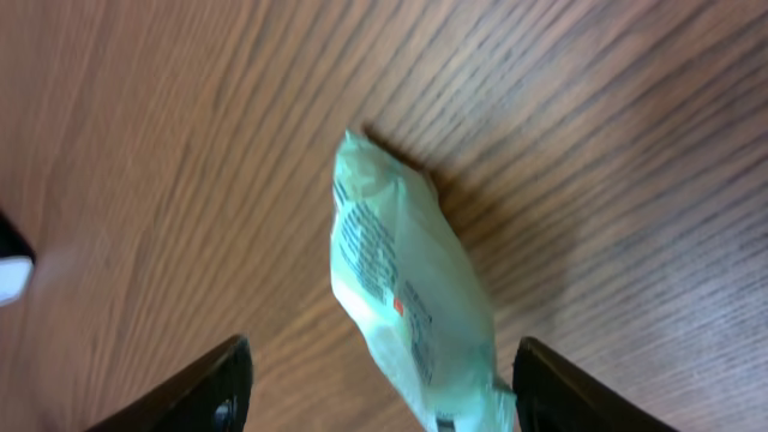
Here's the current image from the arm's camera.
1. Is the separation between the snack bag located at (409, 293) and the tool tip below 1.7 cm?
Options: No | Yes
No
